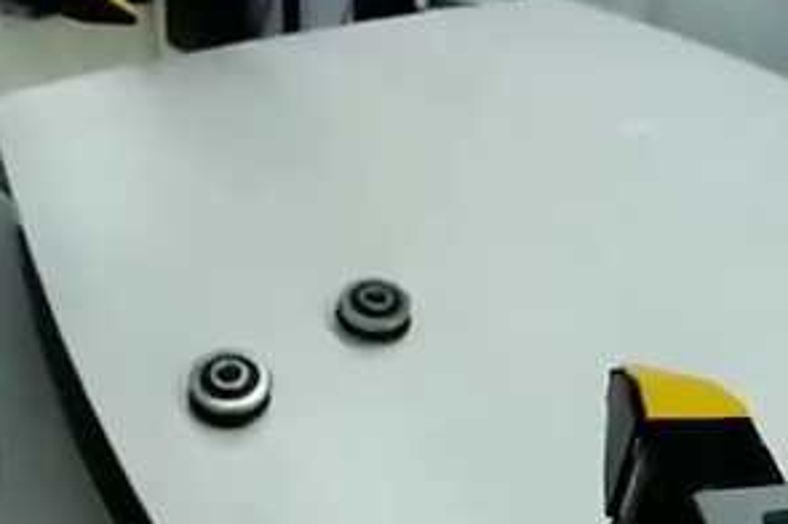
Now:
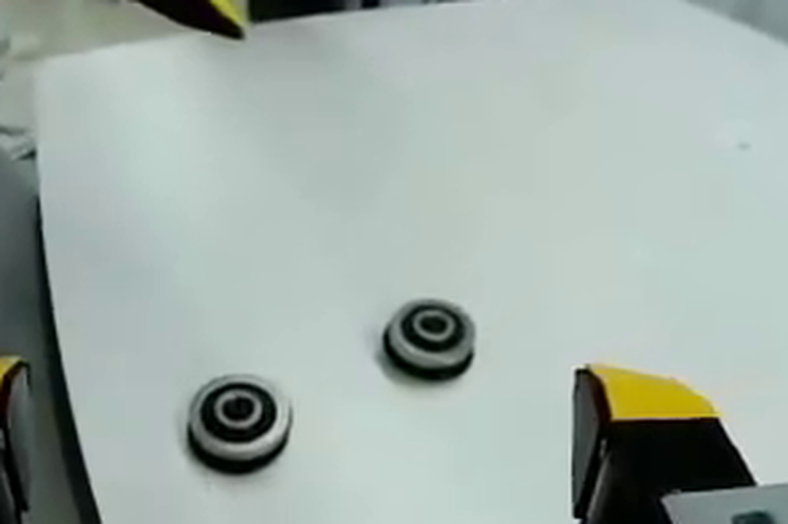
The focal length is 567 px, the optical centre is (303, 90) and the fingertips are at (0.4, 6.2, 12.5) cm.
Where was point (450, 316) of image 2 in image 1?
[388, 290]
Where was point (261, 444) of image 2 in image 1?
[250, 400]
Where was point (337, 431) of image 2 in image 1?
[304, 388]
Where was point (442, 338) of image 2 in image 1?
[383, 307]
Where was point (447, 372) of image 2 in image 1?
[390, 335]
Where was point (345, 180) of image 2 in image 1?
[286, 187]
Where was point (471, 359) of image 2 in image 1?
[409, 323]
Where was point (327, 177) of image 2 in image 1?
[269, 185]
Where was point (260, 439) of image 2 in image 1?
[248, 397]
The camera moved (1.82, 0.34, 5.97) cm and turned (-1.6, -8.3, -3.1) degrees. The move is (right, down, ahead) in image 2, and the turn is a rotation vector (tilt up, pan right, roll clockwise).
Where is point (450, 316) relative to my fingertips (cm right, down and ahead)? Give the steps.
In image 1: (388, 290)
Lens distortion: too large to triangulate
Depth by eye ≈ 24.9 cm
Right of the camera ≈ 7.0 cm
Down from the camera ≈ 10.8 cm
From the fingertips = (right, down, depth) - fingertips = (7.0, 10.8, 24.9) - (0.4, 6.2, 12.5) = (6.6, 4.6, 12.4) cm
Is that point where the fingertips would close? no
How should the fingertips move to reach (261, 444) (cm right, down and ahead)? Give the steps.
In image 1: (250, 400)
Lens distortion: too large to triangulate
Depth by eye ≈ 18.7 cm
Right of the camera ≈ -1.6 cm
Down from the camera ≈ 13.6 cm
From the fingertips = (right, down, depth) - fingertips = (-1.6, 13.6, 18.7) - (0.4, 6.2, 12.5) = (-2.0, 7.4, 6.2) cm
Is that point where the fingertips would close? no
